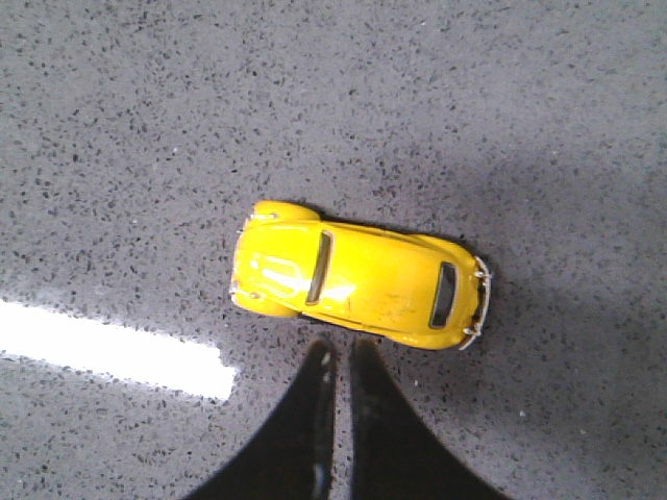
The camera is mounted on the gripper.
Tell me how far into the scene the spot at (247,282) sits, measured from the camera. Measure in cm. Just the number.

21.2

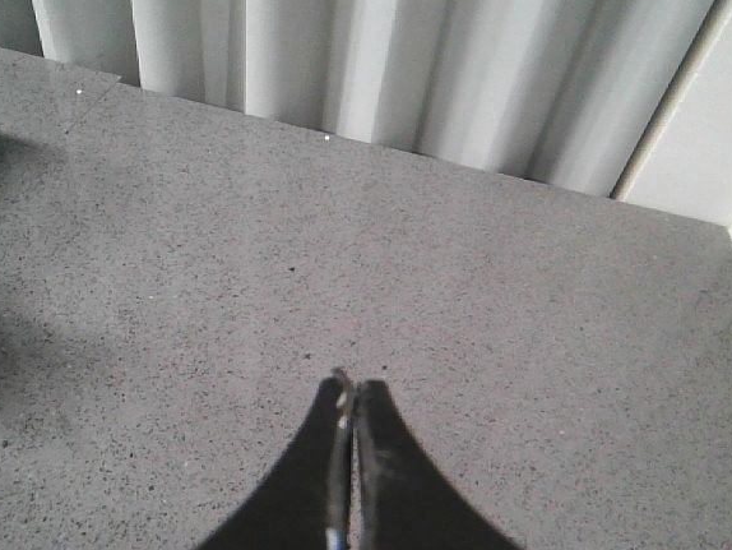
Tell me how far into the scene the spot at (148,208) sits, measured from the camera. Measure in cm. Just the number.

56.8

